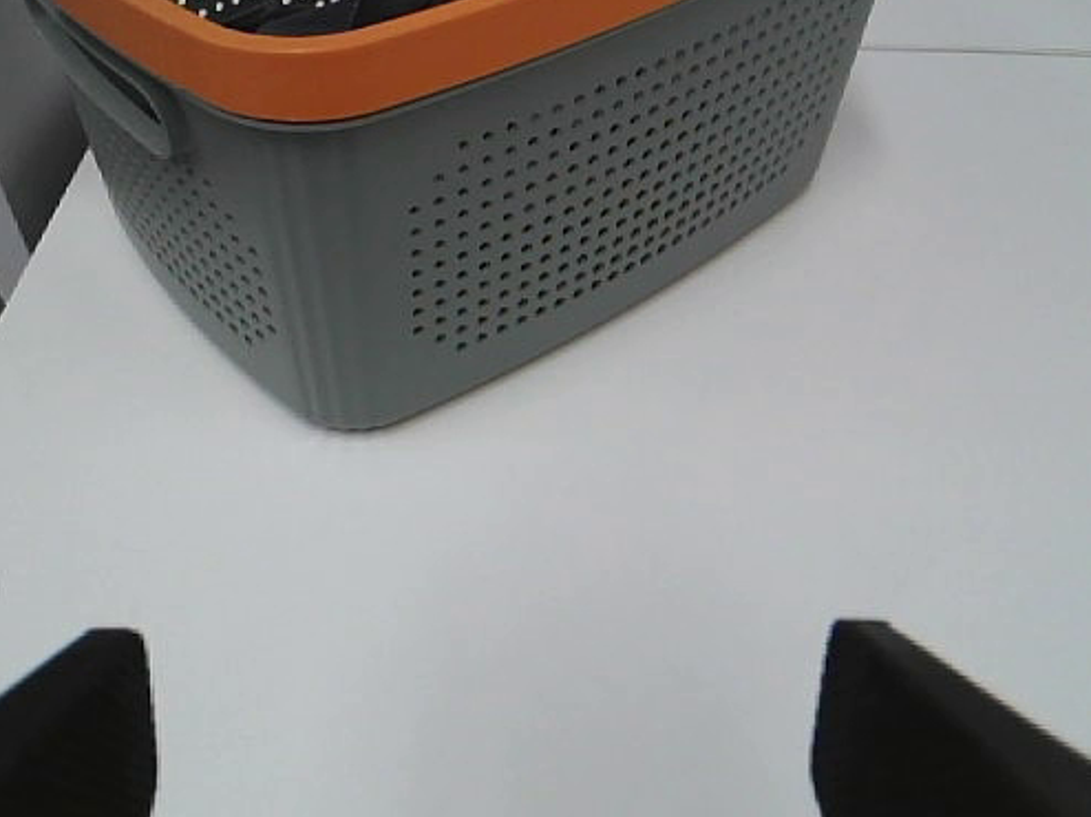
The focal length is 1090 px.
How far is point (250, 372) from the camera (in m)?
0.489
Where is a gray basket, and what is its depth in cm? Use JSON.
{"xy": [641, 224], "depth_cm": 48.1}
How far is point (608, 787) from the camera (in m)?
0.372
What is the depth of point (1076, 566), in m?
0.433
